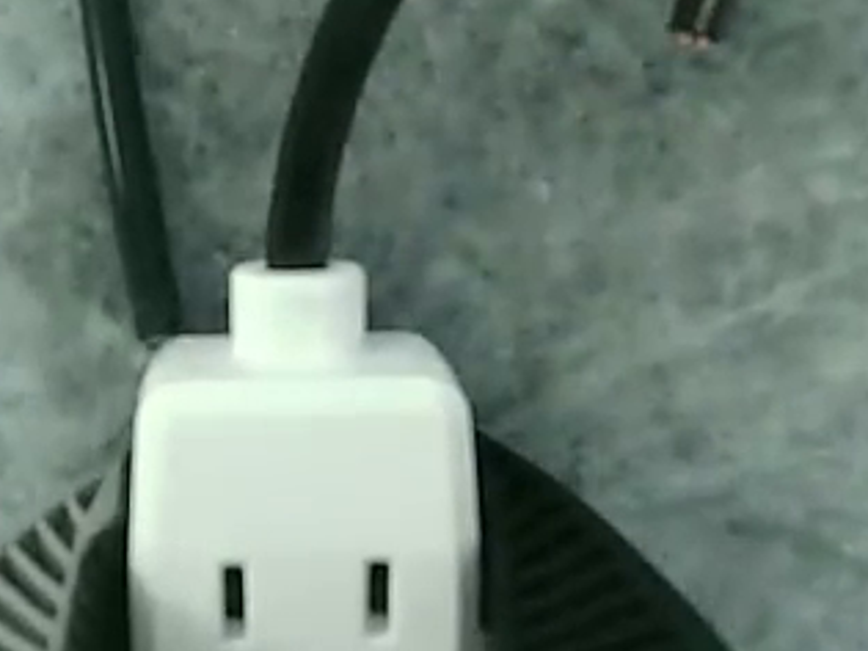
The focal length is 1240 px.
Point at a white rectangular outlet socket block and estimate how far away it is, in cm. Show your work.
Position in the image: (301, 536)
Opposite edges: (134, 627), (475, 618)
Apparent size = √((475 − 134)² + (627 − 618)²) = 341 px
Actual size ≈ 2.7 cm
Depth = focal length × actual size / apparent size = 1240 × 2.7 / 341 = 9.8 cm
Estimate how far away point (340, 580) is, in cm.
9.9
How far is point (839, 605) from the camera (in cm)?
13.1
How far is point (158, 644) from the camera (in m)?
0.100
